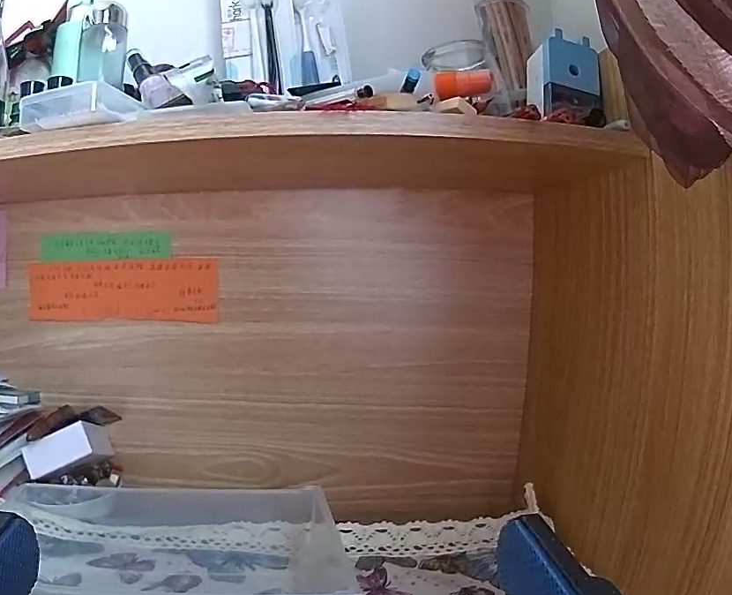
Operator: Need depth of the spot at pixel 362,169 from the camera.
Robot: 42.4cm
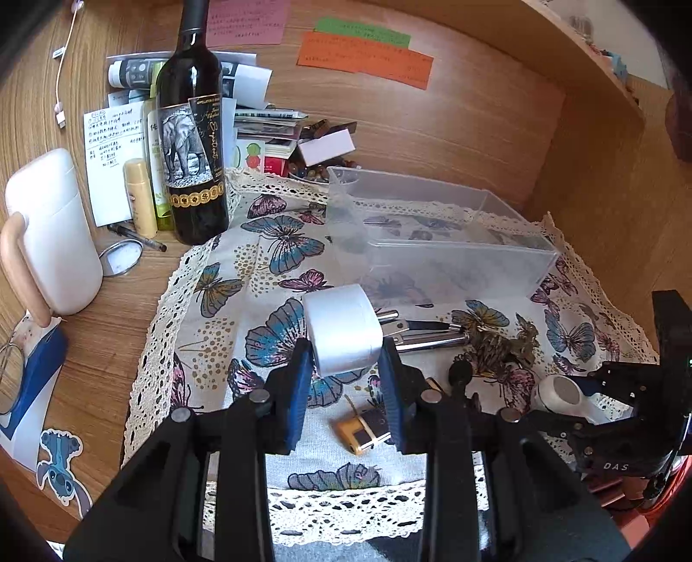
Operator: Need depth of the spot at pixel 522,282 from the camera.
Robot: 26.4cm
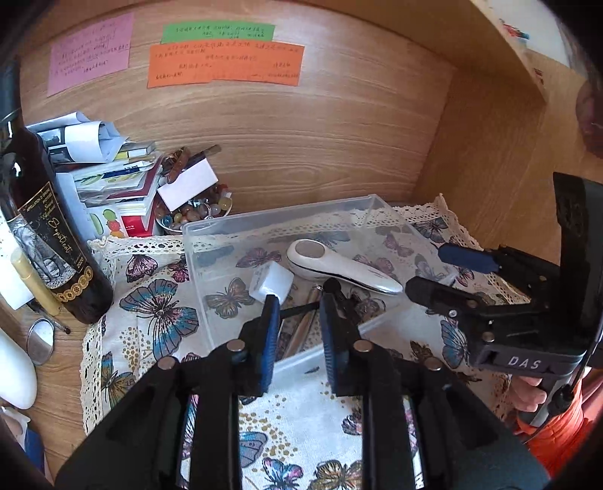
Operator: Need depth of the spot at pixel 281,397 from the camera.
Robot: 16.7cm
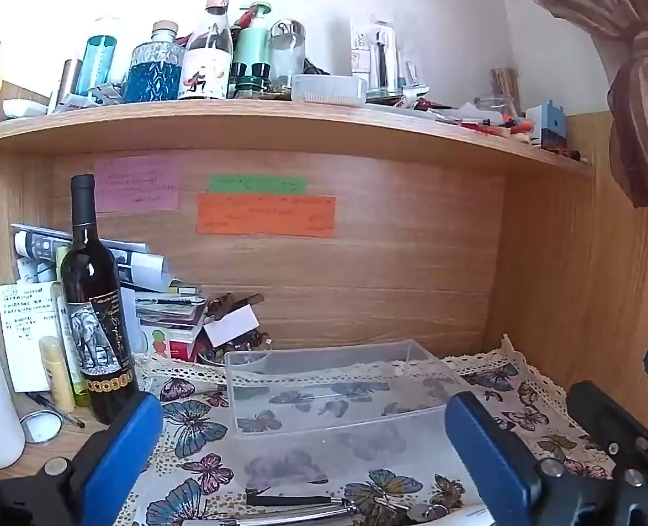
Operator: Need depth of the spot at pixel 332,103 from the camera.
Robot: 26.9cm
